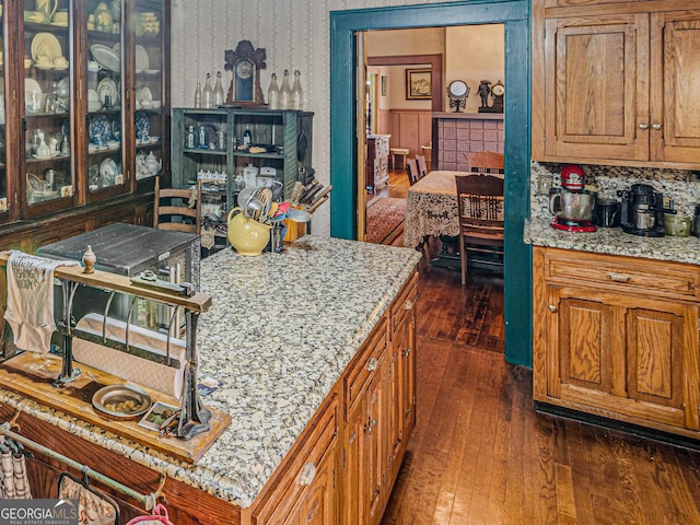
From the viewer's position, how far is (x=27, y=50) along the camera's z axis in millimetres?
3324

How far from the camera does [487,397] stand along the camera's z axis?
3043 mm

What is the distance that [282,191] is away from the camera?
3875 mm

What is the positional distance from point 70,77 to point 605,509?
3736mm

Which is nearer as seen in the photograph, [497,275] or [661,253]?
[661,253]

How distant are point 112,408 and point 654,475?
222 cm

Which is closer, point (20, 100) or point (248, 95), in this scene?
point (20, 100)

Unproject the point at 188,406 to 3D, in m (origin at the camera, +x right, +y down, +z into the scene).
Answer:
(-0.29, 0.26, 1.01)

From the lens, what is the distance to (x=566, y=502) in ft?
7.18

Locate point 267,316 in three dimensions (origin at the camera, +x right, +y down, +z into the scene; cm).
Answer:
(-25, 16, 168)

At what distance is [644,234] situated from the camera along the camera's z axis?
2719 mm

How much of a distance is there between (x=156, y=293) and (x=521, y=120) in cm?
268

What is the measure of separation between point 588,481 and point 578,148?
155 cm

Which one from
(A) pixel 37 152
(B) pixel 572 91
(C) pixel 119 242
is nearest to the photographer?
(C) pixel 119 242

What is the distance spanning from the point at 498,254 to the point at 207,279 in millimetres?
4072

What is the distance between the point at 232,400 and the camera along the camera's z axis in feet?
3.89

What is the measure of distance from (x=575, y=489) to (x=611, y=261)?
997 millimetres

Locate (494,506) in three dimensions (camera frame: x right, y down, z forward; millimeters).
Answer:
(554, 935, 2160)

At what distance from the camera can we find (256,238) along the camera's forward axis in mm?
2326

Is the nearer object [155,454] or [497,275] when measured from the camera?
[155,454]

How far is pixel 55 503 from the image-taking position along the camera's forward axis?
45.1 inches

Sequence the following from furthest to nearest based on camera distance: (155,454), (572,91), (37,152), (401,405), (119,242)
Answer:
(37,152)
(572,91)
(401,405)
(119,242)
(155,454)

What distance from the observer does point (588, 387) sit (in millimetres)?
2709
